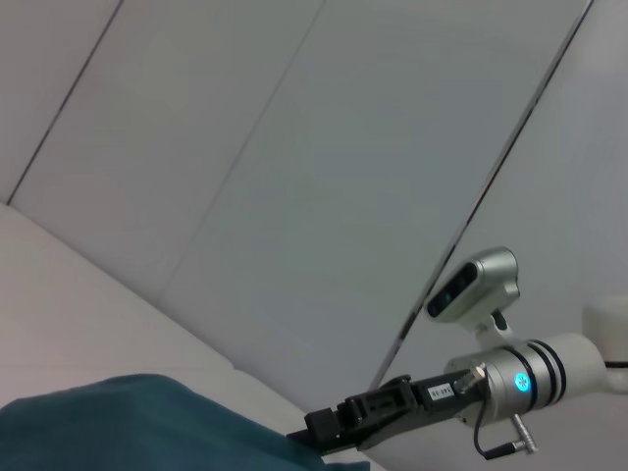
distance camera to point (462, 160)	0.82 m
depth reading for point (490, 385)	0.48 m
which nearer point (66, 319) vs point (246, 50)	point (66, 319)
